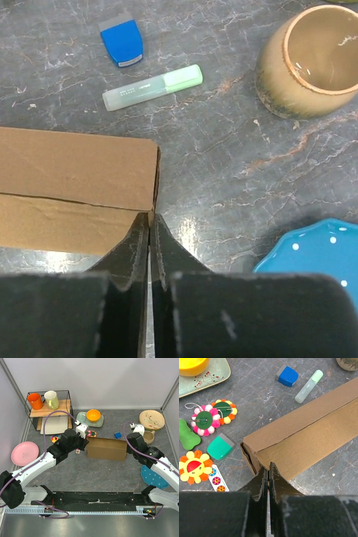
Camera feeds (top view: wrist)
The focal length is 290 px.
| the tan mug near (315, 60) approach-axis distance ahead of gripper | 22.7 cm |
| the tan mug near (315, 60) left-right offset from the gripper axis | 18.3 cm right |
